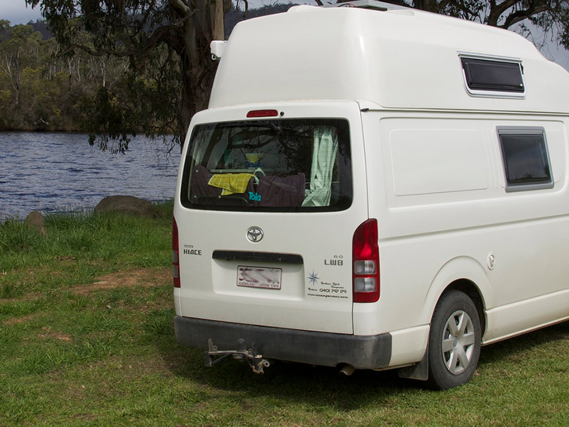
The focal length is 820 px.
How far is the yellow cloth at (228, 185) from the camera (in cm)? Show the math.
Edge pixels: (207, 183), (248, 182)
Real span ≈ 27.7 cm
Span in the image = √((248 - 207)² + (183 - 182)²) = 41 px
Distance from the camera = focal length · real span / span in the image = 820 · 27.7 / 41 = 554.0 cm
